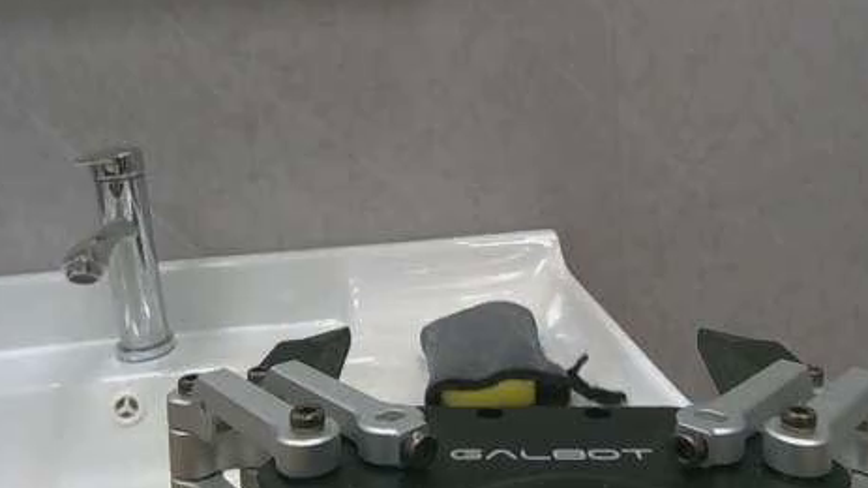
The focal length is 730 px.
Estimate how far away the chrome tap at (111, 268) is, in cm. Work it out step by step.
True span ≈ 19.3 cm
Endpoints: (93, 155), (127, 360)
Span in the image = √((127 - 93)² + (360 - 155)²) = 208 px
Depth = focal length · true span / span in the image = 730 · 19.3 / 208 = 67.7 cm
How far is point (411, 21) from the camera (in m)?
0.74
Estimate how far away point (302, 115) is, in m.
0.74
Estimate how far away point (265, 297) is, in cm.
72.7
